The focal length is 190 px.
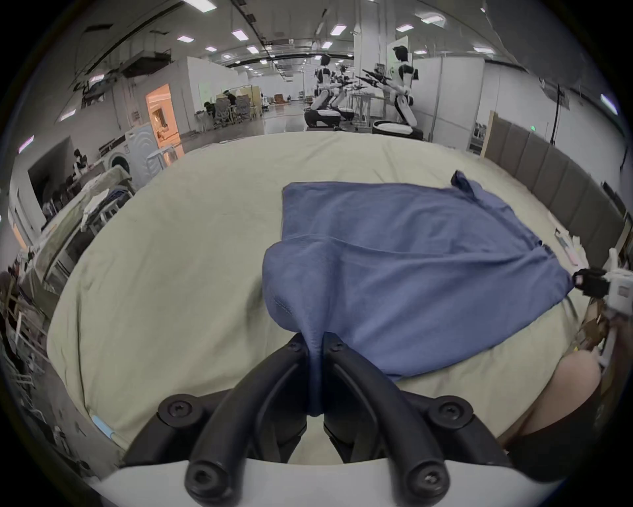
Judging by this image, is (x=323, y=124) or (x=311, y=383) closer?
(x=311, y=383)

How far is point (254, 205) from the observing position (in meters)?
0.33

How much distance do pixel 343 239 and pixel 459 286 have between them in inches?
6.37

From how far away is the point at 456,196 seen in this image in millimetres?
355

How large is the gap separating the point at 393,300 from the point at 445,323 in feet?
0.21

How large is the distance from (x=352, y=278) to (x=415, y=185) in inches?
12.55

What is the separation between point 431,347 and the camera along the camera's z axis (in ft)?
0.47

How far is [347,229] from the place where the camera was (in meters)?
0.26

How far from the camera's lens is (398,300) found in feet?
0.57

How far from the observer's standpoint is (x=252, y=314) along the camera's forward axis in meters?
0.18

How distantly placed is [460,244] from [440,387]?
0.21 m

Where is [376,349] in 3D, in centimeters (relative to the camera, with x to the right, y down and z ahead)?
(5.3, 8.4, 14.7)

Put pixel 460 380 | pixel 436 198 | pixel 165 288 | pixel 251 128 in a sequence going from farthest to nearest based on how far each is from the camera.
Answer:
1. pixel 251 128
2. pixel 436 198
3. pixel 165 288
4. pixel 460 380

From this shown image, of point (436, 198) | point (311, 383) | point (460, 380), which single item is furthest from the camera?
point (436, 198)

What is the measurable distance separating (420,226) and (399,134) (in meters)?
2.54

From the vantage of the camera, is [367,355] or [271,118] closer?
[367,355]

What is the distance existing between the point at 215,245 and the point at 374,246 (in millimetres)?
226

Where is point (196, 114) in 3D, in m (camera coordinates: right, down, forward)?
(-4.123, -4.818, 4.339)

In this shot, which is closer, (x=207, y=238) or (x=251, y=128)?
(x=207, y=238)

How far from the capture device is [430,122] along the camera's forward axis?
252.9 cm

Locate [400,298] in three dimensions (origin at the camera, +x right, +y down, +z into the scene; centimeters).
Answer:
(8.6, 4.6, 17.6)

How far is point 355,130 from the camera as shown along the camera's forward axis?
10.067 feet

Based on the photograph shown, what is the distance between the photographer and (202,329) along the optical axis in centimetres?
16.4
